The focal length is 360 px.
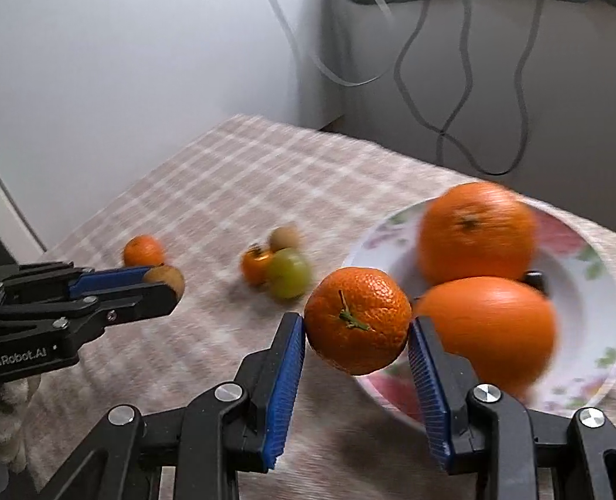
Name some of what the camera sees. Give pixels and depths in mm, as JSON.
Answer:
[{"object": "flowered plate", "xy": [594, 286], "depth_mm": 174}, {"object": "mandarin", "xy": [358, 321], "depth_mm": 109}]

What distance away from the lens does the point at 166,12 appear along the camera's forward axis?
0.392m

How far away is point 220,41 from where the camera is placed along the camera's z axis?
47.3 cm

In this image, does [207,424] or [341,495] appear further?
[341,495]

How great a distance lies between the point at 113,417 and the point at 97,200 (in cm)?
46.0

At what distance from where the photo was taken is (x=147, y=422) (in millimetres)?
76

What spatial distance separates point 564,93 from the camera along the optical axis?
0.391 meters

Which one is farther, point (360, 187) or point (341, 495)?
point (360, 187)

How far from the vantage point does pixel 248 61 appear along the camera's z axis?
527mm

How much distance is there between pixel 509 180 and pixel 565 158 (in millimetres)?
121

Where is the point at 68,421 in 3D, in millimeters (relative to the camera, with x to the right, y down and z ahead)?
(-189, 133, 211)

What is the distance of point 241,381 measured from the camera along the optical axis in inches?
3.55

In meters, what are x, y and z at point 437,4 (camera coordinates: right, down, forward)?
(0.186, -0.375, 0.430)

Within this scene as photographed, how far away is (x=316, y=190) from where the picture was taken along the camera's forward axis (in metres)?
0.344

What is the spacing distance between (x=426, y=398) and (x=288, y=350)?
0.134 ft

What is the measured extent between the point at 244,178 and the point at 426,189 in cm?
19.2

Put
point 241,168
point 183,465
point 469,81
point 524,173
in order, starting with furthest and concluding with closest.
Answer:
point 524,173 > point 469,81 > point 241,168 > point 183,465

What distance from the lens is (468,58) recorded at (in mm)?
458
